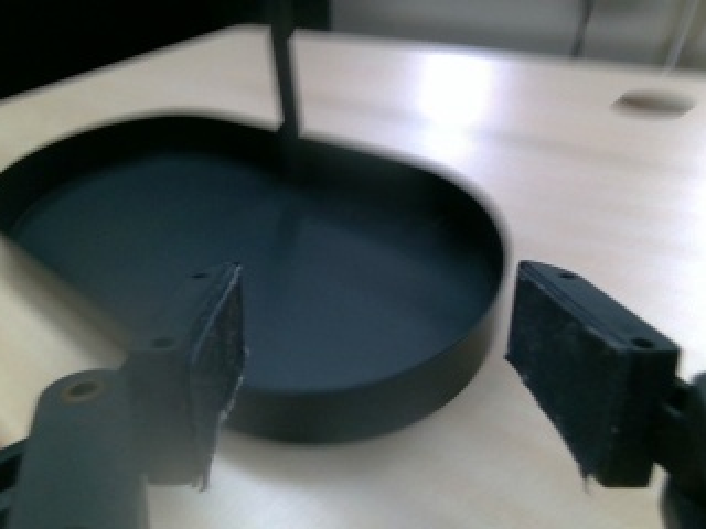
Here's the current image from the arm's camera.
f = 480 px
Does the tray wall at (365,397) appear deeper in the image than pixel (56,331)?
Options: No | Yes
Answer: No
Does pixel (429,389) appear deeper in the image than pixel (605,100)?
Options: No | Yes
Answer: No
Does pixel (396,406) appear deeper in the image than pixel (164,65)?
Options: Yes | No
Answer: No
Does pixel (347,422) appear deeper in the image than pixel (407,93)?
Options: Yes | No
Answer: No
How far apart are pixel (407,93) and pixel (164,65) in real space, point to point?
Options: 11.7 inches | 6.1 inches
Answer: 11.7 inches
